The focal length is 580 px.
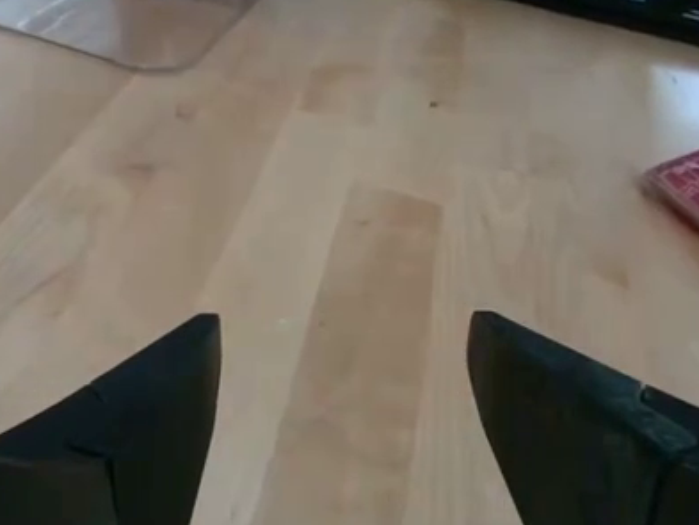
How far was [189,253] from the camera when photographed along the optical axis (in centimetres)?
24.5

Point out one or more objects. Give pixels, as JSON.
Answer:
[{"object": "clear plastic bin", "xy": [105, 0]}]

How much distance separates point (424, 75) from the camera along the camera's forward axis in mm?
382

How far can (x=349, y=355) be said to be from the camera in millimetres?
228

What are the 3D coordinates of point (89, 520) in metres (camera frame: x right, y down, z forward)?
(-0.025, 0.025, 0.053)

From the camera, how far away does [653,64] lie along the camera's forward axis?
1.490ft

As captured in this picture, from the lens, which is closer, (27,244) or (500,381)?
(500,381)

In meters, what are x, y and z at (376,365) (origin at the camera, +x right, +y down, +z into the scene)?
(0.010, 0.040, 0.228)

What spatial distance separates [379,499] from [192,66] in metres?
0.267

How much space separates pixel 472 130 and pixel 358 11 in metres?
0.149

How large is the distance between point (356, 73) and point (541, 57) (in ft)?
0.493

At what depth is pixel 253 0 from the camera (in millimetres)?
407

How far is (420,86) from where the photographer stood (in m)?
0.373

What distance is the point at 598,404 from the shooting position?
0.239 ft

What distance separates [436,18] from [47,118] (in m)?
0.295

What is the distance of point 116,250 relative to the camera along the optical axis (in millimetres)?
238

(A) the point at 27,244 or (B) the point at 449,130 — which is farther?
(B) the point at 449,130

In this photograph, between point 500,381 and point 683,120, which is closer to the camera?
point 500,381
